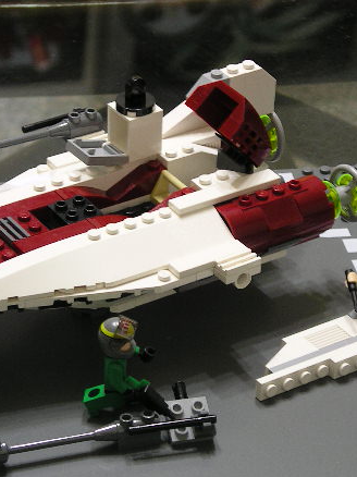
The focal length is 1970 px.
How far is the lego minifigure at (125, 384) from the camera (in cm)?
71.2
